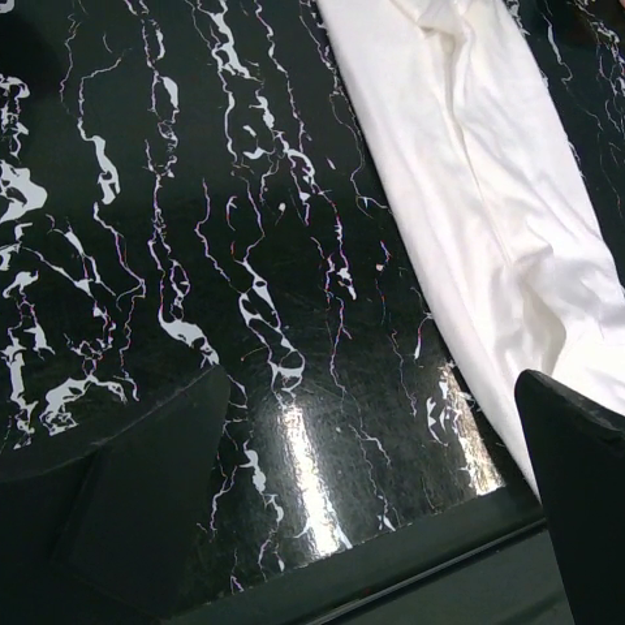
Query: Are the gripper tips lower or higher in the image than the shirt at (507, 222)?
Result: lower
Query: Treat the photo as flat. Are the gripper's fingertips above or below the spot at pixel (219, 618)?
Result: above
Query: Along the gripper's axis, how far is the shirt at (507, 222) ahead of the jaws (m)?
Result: about 0.286 m
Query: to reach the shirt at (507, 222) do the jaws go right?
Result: yes
